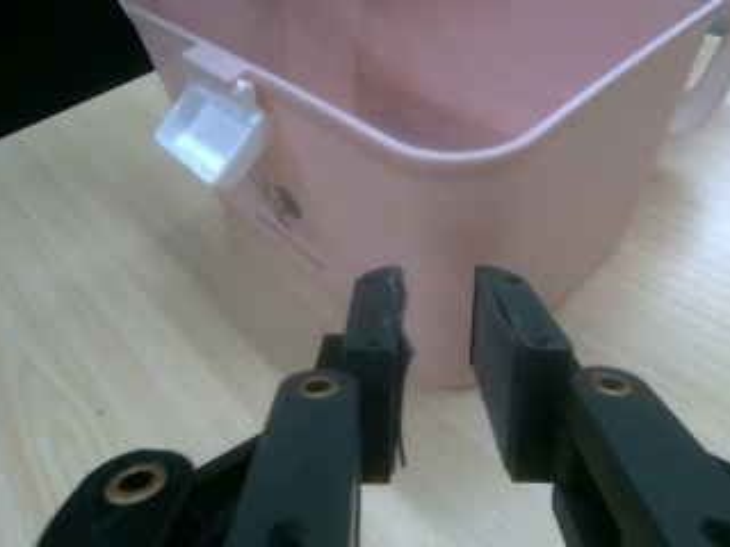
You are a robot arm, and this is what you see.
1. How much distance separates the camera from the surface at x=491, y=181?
0.126 meters
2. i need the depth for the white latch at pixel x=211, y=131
0.181 meters
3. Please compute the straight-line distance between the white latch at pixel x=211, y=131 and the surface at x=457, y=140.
0.194 meters
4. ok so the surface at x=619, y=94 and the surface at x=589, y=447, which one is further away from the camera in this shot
the surface at x=619, y=94
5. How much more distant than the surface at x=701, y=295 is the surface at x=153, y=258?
0.063 meters
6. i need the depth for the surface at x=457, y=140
0.330 meters
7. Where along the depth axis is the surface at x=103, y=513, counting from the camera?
0.054 meters
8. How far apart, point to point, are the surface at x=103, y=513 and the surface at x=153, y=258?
0.264 meters
